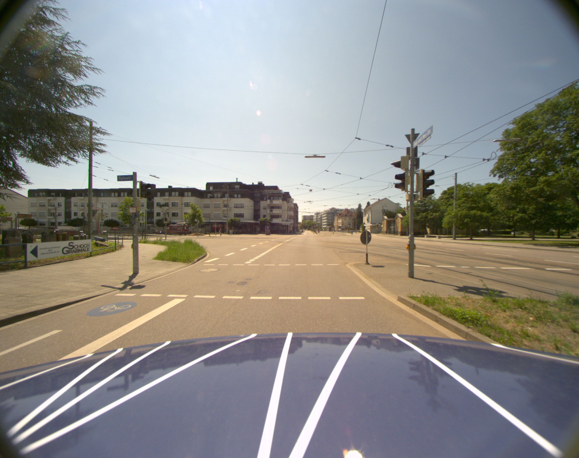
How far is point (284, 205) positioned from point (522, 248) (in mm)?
50861

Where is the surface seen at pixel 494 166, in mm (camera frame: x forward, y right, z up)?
(24671, 24758, 7881)

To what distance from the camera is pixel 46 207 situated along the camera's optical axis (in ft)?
192

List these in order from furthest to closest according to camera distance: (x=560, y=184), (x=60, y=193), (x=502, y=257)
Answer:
1. (x=60, y=193)
2. (x=560, y=184)
3. (x=502, y=257)

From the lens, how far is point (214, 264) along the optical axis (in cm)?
1016

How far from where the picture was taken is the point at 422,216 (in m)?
40.5

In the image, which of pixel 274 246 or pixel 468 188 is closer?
pixel 274 246

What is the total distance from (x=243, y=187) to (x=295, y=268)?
57103 mm

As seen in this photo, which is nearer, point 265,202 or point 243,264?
point 243,264

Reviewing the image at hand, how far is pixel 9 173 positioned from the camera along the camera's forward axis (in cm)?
1258

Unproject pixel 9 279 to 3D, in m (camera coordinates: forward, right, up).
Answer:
(5.99, -8.27, -1.41)

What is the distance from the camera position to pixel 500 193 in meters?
19.8

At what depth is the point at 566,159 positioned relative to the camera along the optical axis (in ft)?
54.2

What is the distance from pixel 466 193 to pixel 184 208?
61240 millimetres

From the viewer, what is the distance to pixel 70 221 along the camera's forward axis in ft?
192

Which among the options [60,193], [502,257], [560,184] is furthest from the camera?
[60,193]

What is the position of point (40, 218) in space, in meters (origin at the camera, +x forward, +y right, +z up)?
(58.72, -72.09, 3.63)

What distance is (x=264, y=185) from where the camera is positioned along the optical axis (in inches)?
2550

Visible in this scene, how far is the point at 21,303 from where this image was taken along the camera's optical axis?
4.47m

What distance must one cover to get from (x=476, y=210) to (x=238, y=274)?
37.6 metres

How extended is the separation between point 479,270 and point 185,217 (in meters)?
49.6

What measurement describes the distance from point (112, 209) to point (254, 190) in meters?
39.9

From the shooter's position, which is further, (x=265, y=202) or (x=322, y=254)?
(x=265, y=202)
